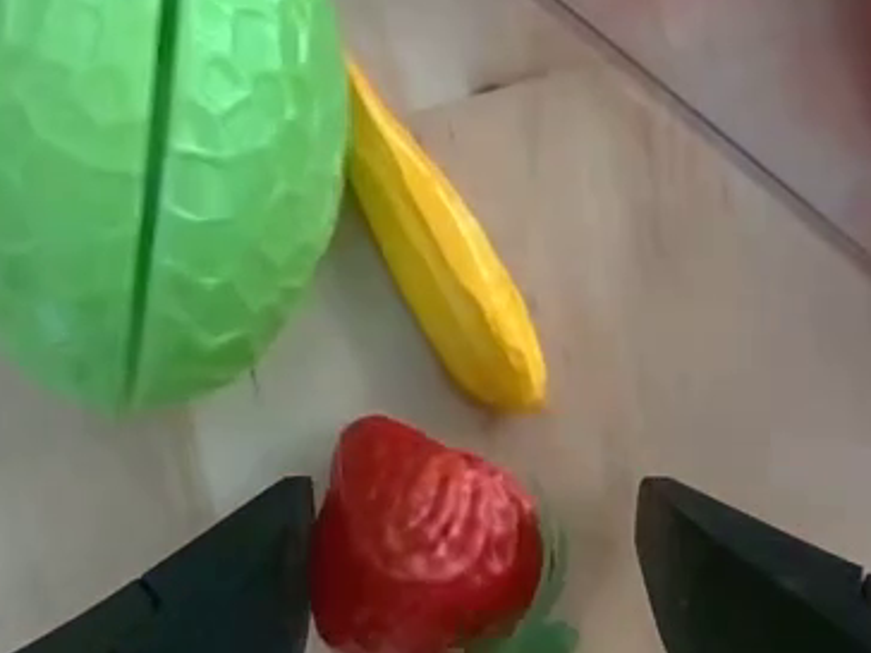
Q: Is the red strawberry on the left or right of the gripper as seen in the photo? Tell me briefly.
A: Left!
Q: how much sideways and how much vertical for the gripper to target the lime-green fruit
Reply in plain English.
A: Needs 0.038m left and 0.048m up to point at the lime-green fruit.
